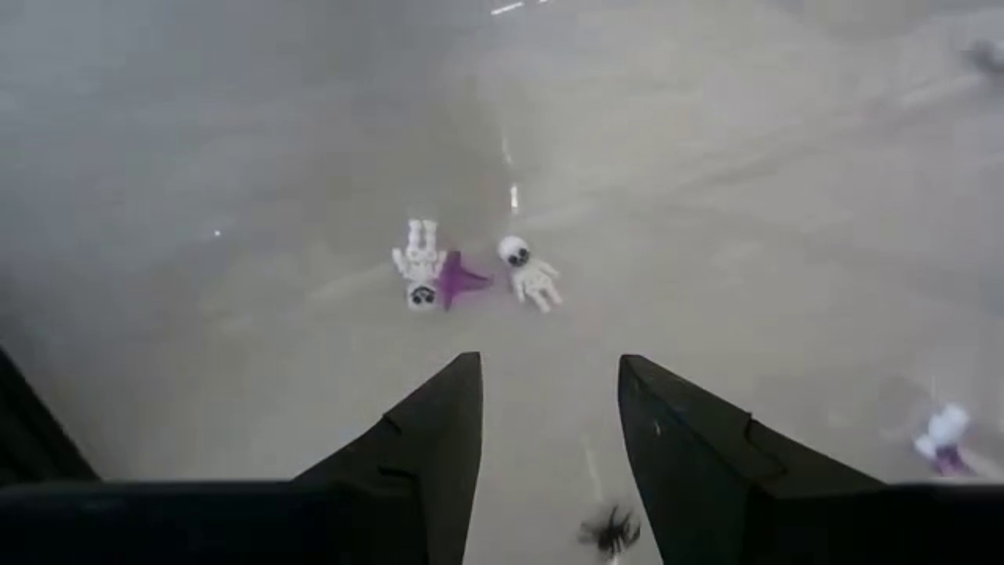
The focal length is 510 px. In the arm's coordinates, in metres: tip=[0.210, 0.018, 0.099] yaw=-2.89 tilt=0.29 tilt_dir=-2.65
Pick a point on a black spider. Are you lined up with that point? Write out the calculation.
Black spider: pixel (615, 534)
Going straight down, the gripper lands at: (463, 267)
Error right in the image ~ 0.079 m
Error up in the image ~ -0.152 m
Image right, in the arm's axes = (cos(yaw), sin(yaw)) = (cos(-2.89), sin(-2.89)) = (-0.969, -0.249)
Image up, in the arm's axes = (-sin(yaw), cos(yaw)) = (0.249, -0.969)
Move = error right * image right + error up * image up = 0.079 * (-0.969, -0.249) + (-0.152) * (0.249, -0.969) = (-0.114, 0.128) m
Goal = tip + move = (0.210, 0.018) + (-0.114, 0.128) = (0.096, 0.146) m
Distance to move = sqrt((-0.114)**2 + 0.128**2) = 0.171 m
Lined up (within 0.02 m)? 0.171 >= 0.02, so no
